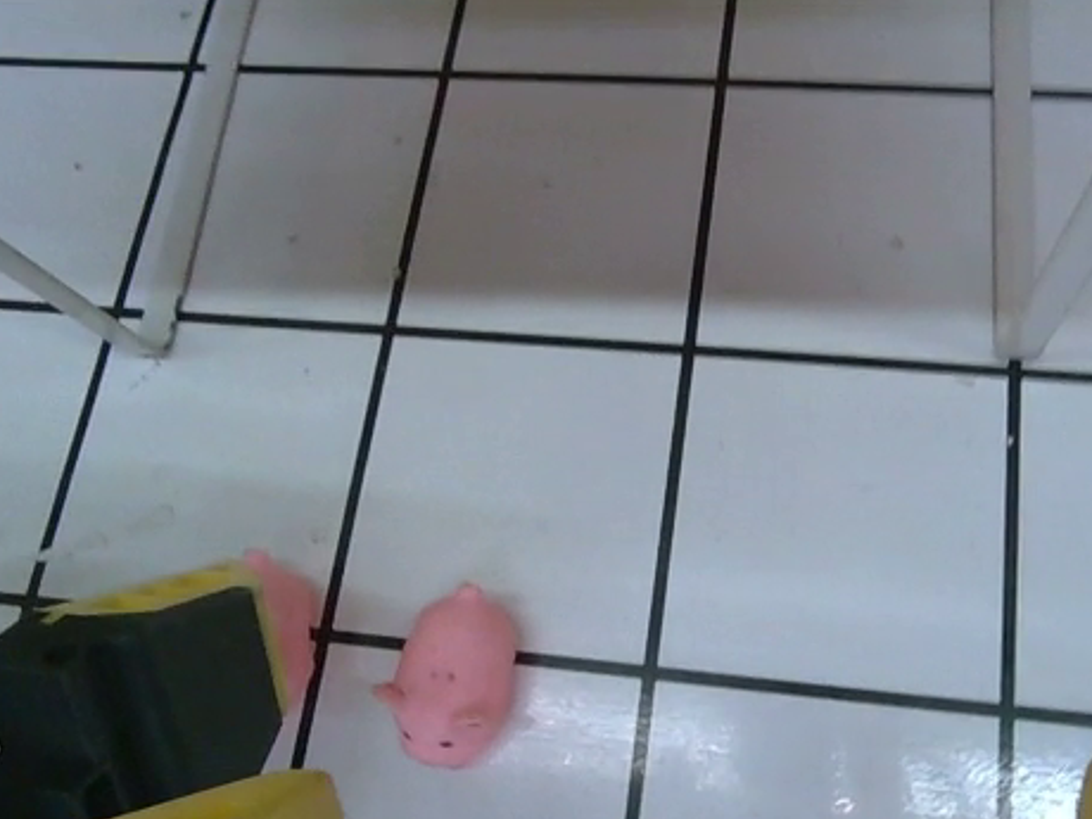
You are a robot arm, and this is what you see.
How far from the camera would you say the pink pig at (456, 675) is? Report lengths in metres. 0.249
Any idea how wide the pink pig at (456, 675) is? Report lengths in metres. 0.034
